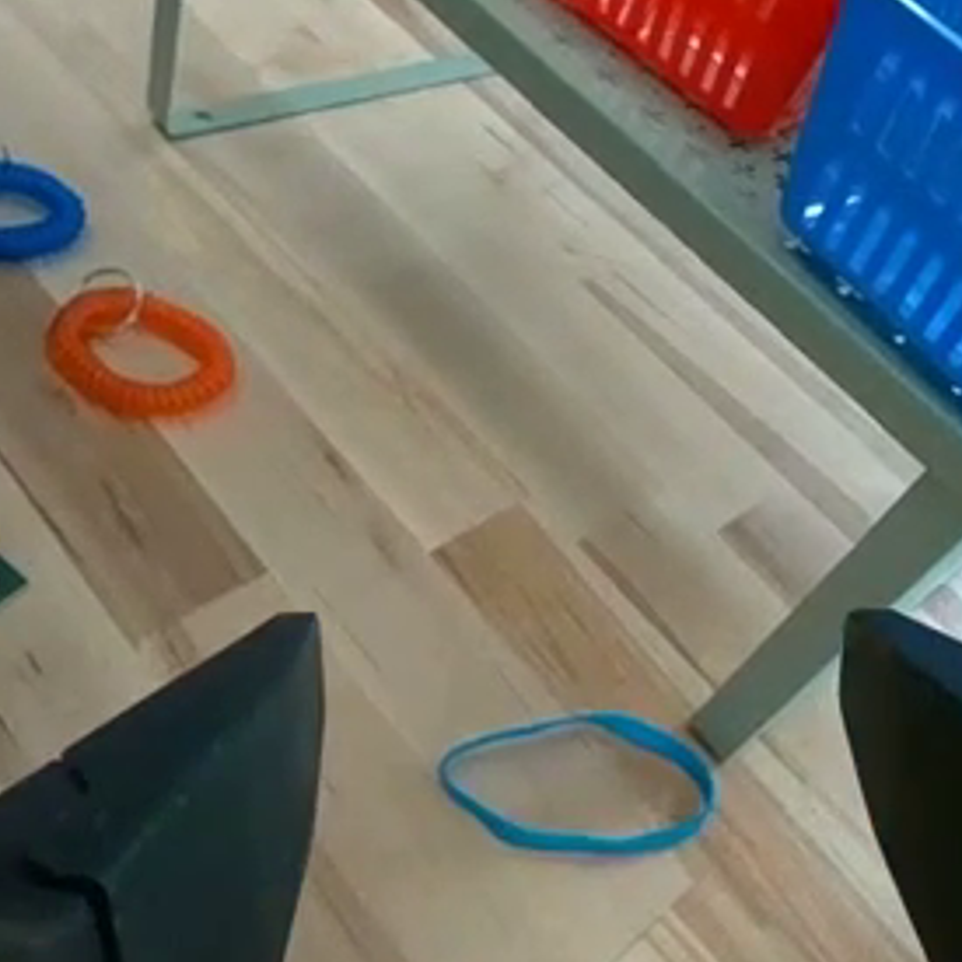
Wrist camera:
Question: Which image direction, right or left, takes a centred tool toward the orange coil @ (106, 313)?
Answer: Left

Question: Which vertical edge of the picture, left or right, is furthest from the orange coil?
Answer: Right

